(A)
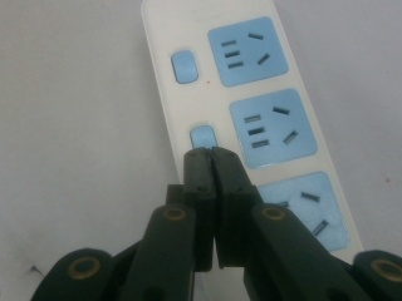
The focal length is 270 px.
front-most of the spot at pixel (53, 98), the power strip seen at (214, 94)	The power strip seen at (214, 94)
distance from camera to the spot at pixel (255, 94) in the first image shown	13.2 centimeters
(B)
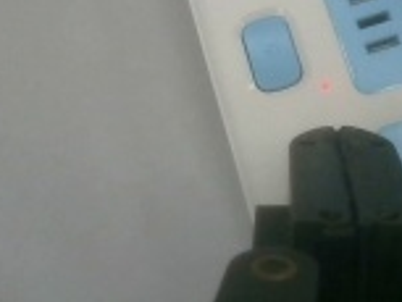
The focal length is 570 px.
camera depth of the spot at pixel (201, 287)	15.6 centimeters
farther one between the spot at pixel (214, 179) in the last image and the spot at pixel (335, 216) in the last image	The spot at pixel (214, 179) in the last image
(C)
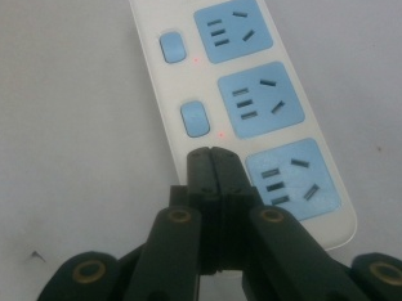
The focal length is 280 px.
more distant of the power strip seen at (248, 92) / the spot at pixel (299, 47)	The spot at pixel (299, 47)
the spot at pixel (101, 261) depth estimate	5.7 centimeters
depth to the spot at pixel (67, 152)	16.2 centimeters
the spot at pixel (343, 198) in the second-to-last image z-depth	8.0 centimeters
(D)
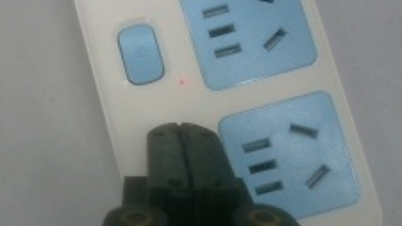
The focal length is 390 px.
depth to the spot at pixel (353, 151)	11.7 centimeters
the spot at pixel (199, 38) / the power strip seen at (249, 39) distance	1.5 centimeters
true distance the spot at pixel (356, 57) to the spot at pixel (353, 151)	4.9 centimeters
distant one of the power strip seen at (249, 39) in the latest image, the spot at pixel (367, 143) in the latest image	The spot at pixel (367, 143) in the latest image
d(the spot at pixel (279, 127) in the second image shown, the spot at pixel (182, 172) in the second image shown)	4.3 centimeters
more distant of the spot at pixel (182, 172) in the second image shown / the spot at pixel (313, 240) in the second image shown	The spot at pixel (182, 172) in the second image shown
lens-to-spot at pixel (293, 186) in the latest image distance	11.4 centimeters
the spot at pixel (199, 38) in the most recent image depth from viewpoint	11.6 centimeters
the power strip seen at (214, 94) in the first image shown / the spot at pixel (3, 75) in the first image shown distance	13.7 centimeters
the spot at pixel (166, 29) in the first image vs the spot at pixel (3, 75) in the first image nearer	The spot at pixel (166, 29) in the first image
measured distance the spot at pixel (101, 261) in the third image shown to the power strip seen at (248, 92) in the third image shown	10.3 centimeters
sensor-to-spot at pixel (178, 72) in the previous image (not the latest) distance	14.0 centimeters
